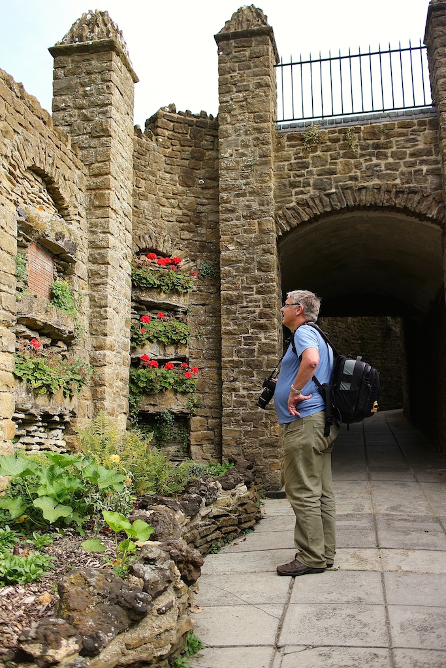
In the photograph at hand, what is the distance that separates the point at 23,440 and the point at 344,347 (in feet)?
43.5

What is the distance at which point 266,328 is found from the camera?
24.5 ft

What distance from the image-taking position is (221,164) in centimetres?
786

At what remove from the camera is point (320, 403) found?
3885 mm

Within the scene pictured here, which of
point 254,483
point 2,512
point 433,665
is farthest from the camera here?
point 254,483

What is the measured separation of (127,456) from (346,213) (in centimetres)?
450

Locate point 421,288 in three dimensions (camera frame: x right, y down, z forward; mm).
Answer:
(3383, -773, 9906)

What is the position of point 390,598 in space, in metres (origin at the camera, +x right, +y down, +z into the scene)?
(0.97, 1.53, 3.37)

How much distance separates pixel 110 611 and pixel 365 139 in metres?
6.87

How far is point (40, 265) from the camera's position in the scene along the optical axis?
580 cm

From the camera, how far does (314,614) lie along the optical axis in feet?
10.4

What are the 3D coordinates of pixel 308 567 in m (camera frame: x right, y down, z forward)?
(0.57, 1.55, 3.85)

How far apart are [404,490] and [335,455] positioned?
288 cm

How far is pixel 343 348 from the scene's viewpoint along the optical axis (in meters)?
17.4

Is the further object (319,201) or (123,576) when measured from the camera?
(319,201)

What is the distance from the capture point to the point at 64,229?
621 cm

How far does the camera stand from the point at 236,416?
7422 mm

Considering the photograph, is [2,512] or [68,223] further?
[68,223]

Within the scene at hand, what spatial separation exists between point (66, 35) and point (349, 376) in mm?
5875

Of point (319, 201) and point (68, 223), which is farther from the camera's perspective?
point (319, 201)

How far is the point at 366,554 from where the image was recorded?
169 inches

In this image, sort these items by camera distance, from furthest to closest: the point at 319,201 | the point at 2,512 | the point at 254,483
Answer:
the point at 319,201, the point at 254,483, the point at 2,512

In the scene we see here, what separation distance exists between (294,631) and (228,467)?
3.98 meters
